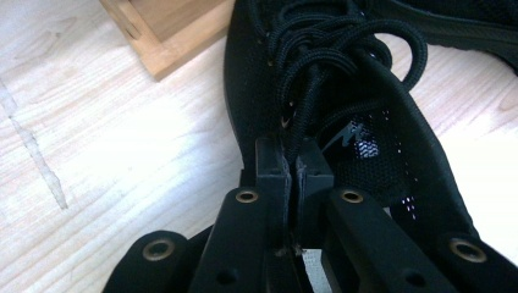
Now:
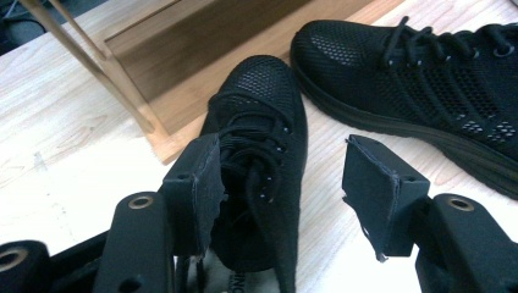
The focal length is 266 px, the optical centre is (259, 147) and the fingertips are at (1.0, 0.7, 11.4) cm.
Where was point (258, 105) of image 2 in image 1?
out of view
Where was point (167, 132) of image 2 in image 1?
[158, 38]
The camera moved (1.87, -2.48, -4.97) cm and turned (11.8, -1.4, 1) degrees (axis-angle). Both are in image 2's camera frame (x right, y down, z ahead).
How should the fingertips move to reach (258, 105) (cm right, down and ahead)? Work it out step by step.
Same point in image 1: out of view, so can't triangulate
Depth by eye ≈ 20.4 cm
Right of the camera = (x - centre x) · depth / focal length = (258 - 259) · 20.4 / 266 = -0.1 cm
Down from the camera = (y - centre y) · depth / focal length = (105 - 147) · 20.4 / 266 = -3.2 cm
From the fingertips = (right, down, depth) - fingertips = (-0.1, -3.2, 20.4) - (1.0, 0.7, 11.4) = (-1.1, -3.9, 9.0) cm
Between the fingers? no
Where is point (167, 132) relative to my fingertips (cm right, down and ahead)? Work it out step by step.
Same point in image 1: (158, 38)
Lens distortion: small
Without the rotation = (158, 38) rotated by (-11.8, 1.4, -1) degrees = (170, 100)
Parallax in y = 100 - 132 = -32 px
Pixels from centre = 100 - 147 = -47 px
Depth = (focal length · move down - pixels from centre · move ahead) / parallax = (266 · (-2.48) - (-47) · (-4.97)) / (-32) = (-659.68 - 233.59) / (-32) = -893.27 / (-32) = 27.9 cm
Right of the camera = (x - centre x) · depth / focal length = (167 - 259) · 27.9 / 266 = -9.6 cm
Down from the camera = (y - centre y) · depth / focal length = (132 - 147) · 27.9 / 266 = -1.6 cm
From the fingertips = (right, down, depth) - fingertips = (-9.6, -1.6, 27.9) - (1.0, 0.7, 11.4) = (-10.6, -2.3, 16.5) cm
Between the fingers? no
